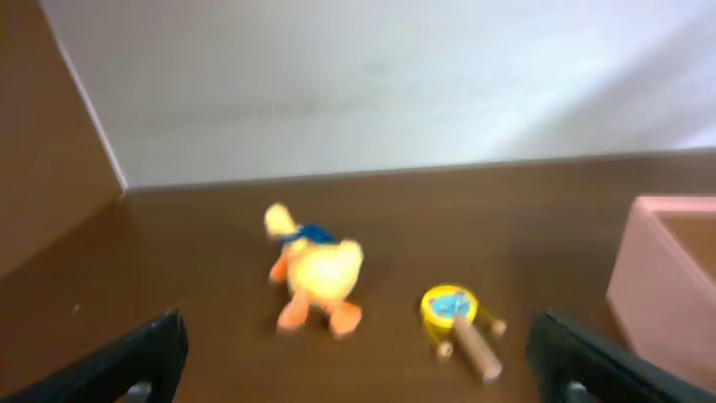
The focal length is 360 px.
Prompt: How big is the gap between the gripper tips and the yellow plush duck?
A. 126 millimeters
B. 255 millimeters
C. 517 millimeters
Response: B

